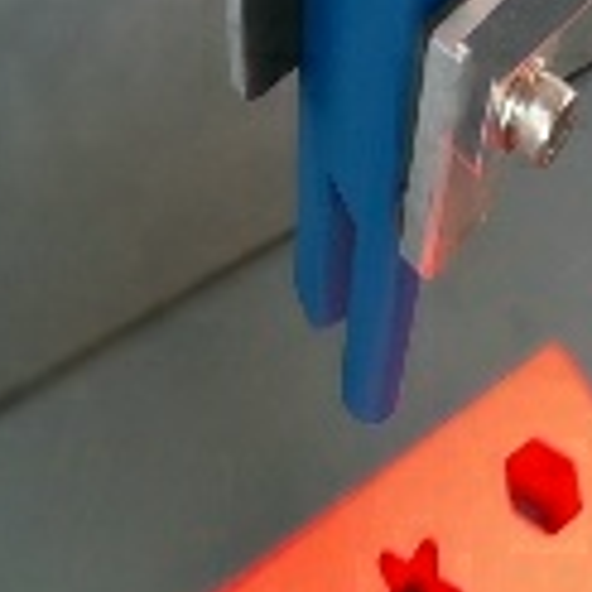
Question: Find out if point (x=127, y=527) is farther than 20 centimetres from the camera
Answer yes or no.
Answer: Yes

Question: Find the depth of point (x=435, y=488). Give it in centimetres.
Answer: 34 centimetres, roughly.

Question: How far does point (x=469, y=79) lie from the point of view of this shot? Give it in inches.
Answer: 4 inches.

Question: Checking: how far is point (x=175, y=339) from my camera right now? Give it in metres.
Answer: Its depth is about 0.43 metres.

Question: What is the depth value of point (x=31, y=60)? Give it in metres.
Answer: Somewhere near 0.39 metres.

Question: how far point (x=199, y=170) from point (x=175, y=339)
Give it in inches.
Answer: Around 3 inches.

